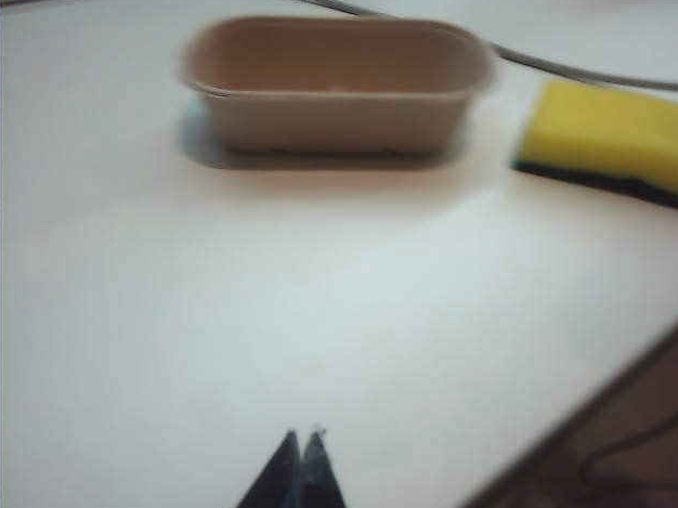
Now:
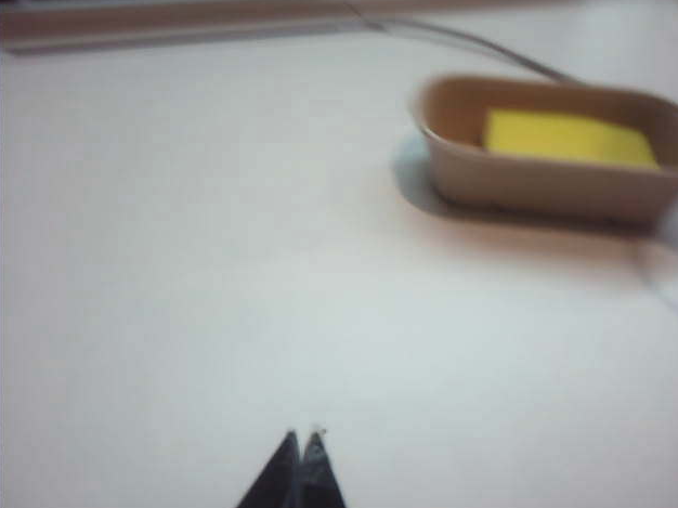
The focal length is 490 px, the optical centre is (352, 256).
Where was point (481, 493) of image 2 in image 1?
[240, 438]
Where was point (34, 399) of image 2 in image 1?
out of view
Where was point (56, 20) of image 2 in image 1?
out of view
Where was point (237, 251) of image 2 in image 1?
out of view
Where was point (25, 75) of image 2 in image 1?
out of view
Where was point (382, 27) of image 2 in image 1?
out of view
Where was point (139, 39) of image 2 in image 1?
out of view
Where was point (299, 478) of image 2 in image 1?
on the gripper
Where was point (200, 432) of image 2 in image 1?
out of view
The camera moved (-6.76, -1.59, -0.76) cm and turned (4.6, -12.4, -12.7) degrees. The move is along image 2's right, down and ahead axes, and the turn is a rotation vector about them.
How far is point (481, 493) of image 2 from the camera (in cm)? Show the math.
In image 1: (240, 438)
Lens distortion: small
Without the rotation = (240, 438) rotated by (-4.6, 12.4, 12.7) degrees = (304, 459)
Disparity in x = 304 - 481 = -177 px
Pixels from centre = 304 - 352 = -48 px
Depth = (focal length * move right - pixels from centre * move ahead) / disparity = (490 * (-6.76) - (-48) * (-0.76)) / (-177) = (-3312.4 - 36.48) / (-177) = -3348.88 / (-177) = 18.9 cm
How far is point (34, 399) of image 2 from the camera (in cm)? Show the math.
In image 1: out of view, so can't triangulate
Depth by eye: about 21.4 cm
